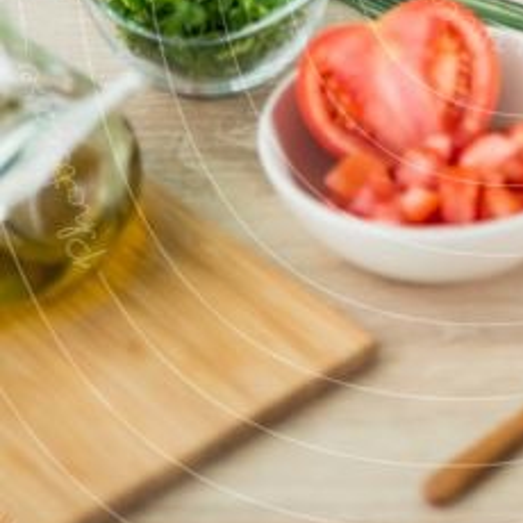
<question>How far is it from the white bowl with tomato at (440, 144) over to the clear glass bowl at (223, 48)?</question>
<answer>0.144m</answer>
